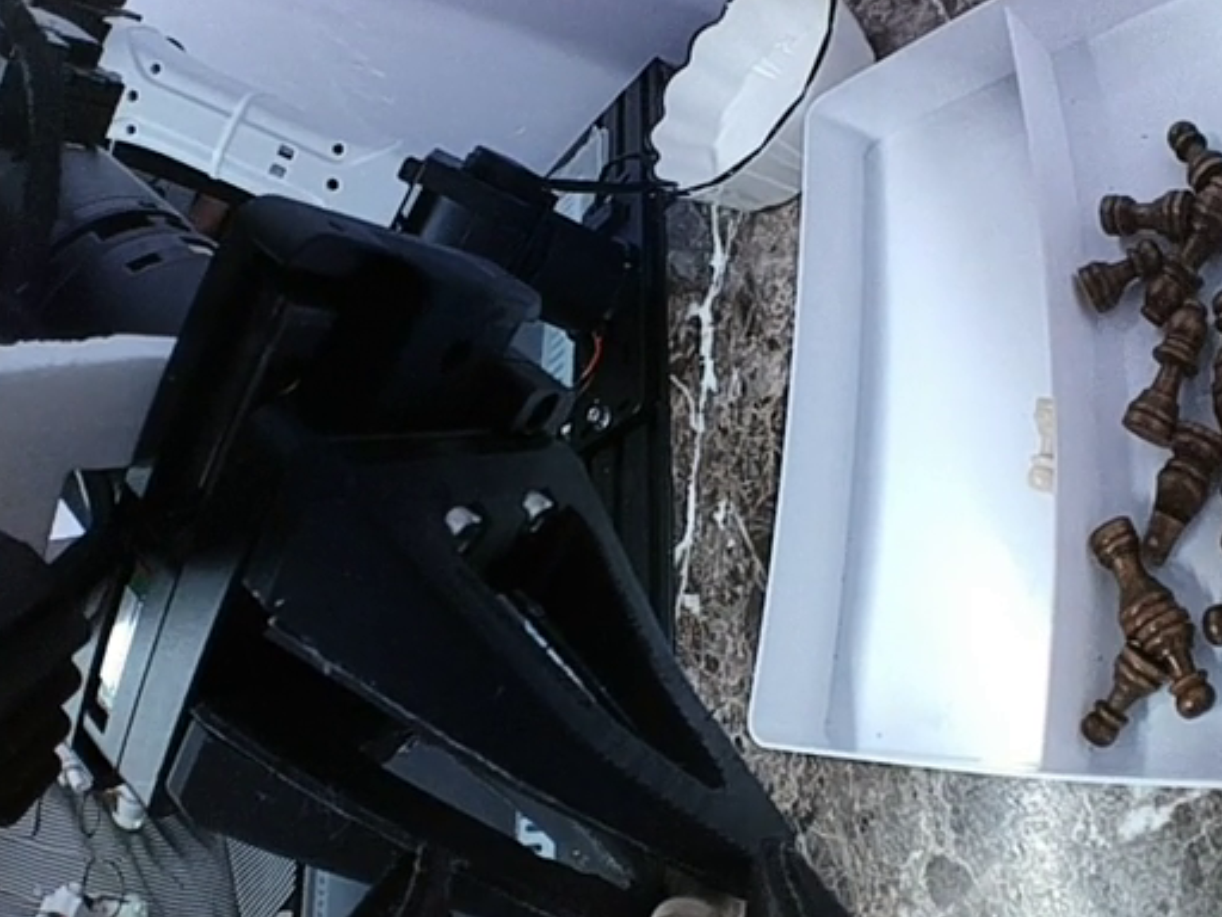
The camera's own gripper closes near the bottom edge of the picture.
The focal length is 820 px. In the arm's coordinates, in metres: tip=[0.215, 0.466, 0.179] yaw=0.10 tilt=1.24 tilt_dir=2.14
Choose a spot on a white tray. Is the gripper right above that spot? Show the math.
White tray: at (939, 634)
Going straight down, the gripper lands at: (598, 890)
Error right in the image ~ -0.036 m (measured in the arm's xy plane; from this camera angle, the point appears right of the landing spot)
Error up in the image ~ 0.080 m
Image right, in the arm's axes = (cos(yaw), sin(yaw)) = (cos(0.10), sin(0.10)) = (0.995, 0.100)
Image up, in the arm's axes = (-sin(yaw), cos(yaw)) = (-0.100, 0.995)
Move = error right * image right + error up * image up = -0.036 * (0.995, 0.100) + 0.080 * (-0.100, 0.995) = (-0.044, 0.076) m
New position = tip + move = (0.215, 0.466) + (-0.044, 0.076) = (0.171, 0.542) m
Distance to move = sqrt((-0.044)**2 + 0.076**2) = 0.088 m
Lined up (within 0.02 m)? 0.088 >= 0.02, so no
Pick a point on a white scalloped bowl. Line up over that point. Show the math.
White scalloped bowl: at (786, 41)
Going straight down, the gripper lands at: (598, 890)
Error right in the image ~ -0.022 m (measured in the arm's xy plane; from this camera angle, the point appears right of the landing spot)
Error up in the image ~ 0.402 m
Image right, in the arm's axes = (cos(yaw), sin(yaw)) = (cos(0.10), sin(0.10)) = (0.995, 0.100)
Image up, in the arm's axes = (-sin(yaw), cos(yaw)) = (-0.100, 0.995)
Move = error right * image right + error up * image up = -0.022 * (0.995, 0.100) + 0.402 * (-0.100, 0.995) = (-0.062, 0.398) m
New position = tip + move = (0.215, 0.466) + (-0.062, 0.398) = (0.153, 0.864) m
Distance to move = sqrt((-0.062)**2 + 0.398**2) = 0.403 m
Lined up already (within 0.02 m)? 0.403 >= 0.02, so no
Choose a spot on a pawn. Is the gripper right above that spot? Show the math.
Pawn: at (1103, 282)
Going straight down, the gripper lands at: (598, 890)
Error right in the image ~ 0.058 m
Error up in the image ~ 0.155 m
Image right, in the arm's axes = (cos(yaw), sin(yaw)) = (cos(0.10), sin(0.10)) = (0.995, 0.100)
Image up, in the arm's axes = (-sin(yaw), cos(yaw)) = (-0.100, 0.995)
Move = error right * image right + error up * image up = 0.058 * (0.995, 0.100) + 0.155 * (-0.100, 0.995) = (0.042, 0.160) m
New position = tip + move = (0.215, 0.466) + (0.042, 0.160) = (0.257, 0.626) m
Distance to move = sqrt(0.042**2 + 0.160**2) = 0.165 m
Lined up (within 0.02 m)? 0.165 >= 0.02, so no
